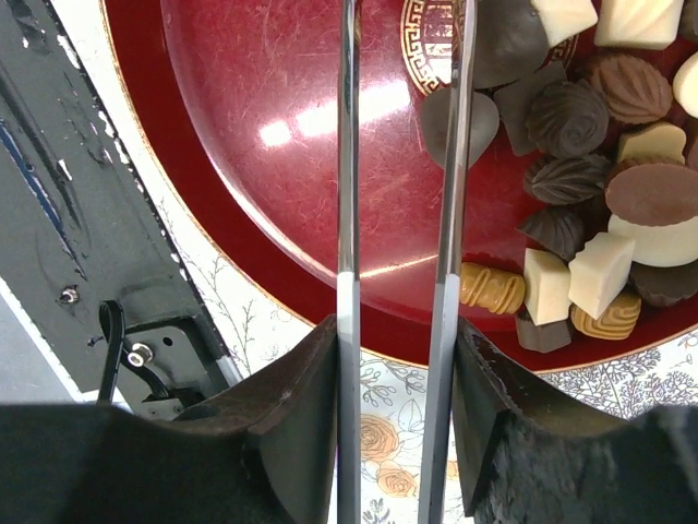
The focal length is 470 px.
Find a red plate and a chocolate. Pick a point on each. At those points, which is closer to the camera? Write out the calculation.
Red plate: pixel (226, 62), depth ≈ 20.8 cm
Chocolate: pixel (569, 117), depth ≈ 16.5 cm
Comparison: 16.5 < 20.8
Closer: chocolate
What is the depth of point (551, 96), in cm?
17.3
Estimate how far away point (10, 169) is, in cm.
24.8
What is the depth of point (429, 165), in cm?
21.4
